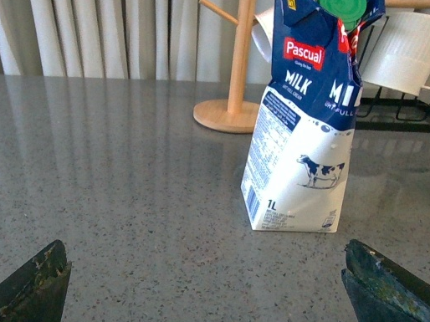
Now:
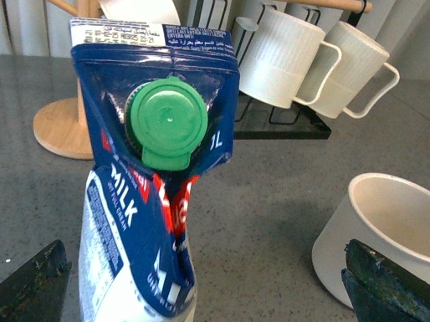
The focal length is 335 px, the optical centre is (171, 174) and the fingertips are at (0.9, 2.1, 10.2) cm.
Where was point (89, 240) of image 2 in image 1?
[265, 129]
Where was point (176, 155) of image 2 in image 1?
[347, 22]
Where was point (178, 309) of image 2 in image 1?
[349, 114]
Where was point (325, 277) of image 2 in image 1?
out of view
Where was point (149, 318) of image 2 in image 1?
[324, 135]
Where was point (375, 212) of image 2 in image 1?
out of view
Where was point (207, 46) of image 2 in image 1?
out of view
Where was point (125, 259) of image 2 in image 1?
[302, 114]
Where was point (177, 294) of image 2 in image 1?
[350, 95]
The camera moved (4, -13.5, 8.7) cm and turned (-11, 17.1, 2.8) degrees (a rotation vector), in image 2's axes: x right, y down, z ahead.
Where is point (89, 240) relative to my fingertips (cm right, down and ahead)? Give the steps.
Match in image 1: (265, 129)
Lens distortion: small
With the camera's turn undone = (265, 129) rotated by (11, -17.1, -2.8) degrees = (160, 61)
Disparity in y = 61 − 240 = -179 px
Pixels from centre = 61 − 174 = -113 px
Depth = (focal length × move down − pixels from centre × move ahead) ÷ disparity = (335 × (-13.5) − (-113) × 8.7) ÷ (-179) = (-4522.5 − (-983.1)) ÷ (-179) = -3539.4 ÷ (-179) = 19.8 cm
Right of the camera = (x − centre x) × depth ÷ focal length = (89 − 171) × 19.8 ÷ 335 = -4.8 cm
Down from the camera = (y − centre y) × depth ÷ focal length = (240 − 174) × 19.8 ÷ 335 = 3.9 cm
From the fingertips = (right, down, depth) − fingertips = (-4.8, 3.9, 19.8) − (0.9, 2.1, 10.2) = (-5.7, 1.8, 9.6) cm
Would the fingertips close on that exact spot? no
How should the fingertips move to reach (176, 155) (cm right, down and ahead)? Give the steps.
Match in image 1: (347, 22)
Lens distortion: small
With the camera's turn undone = (347, 22) rotated by (11, -17.1, -2.8) degrees = (237, -49)
Disparity in y = -49 − 155 = -204 px
Pixels from centre = -49 − 174 = -223 px
Depth = (focal length × move down − pixels from centre × move ahead) ÷ disparity = (335 × (-13.5) − (-223) × 8.7) ÷ (-204) = (-4522.5 − (-1940.1)) ÷ (-204) = -2582.4 ÷ (-204) = 12.7 cm
Right of the camera = (x − centre x) × depth ÷ focal length = (176 − 171) × 12.7 ÷ 335 = 0.2 cm
Down from the camera = (y − centre y) × depth ÷ focal length = (155 − 174) × 12.7 ÷ 335 = -0.7 cm
From the fingertips = (right, down, depth) − fingertips = (0.2, -0.7, 12.7) − (0.9, 2.1, 10.2) = (-0.7, -2.8, 2.5) cm
Would the fingertips close on that exact spot? no
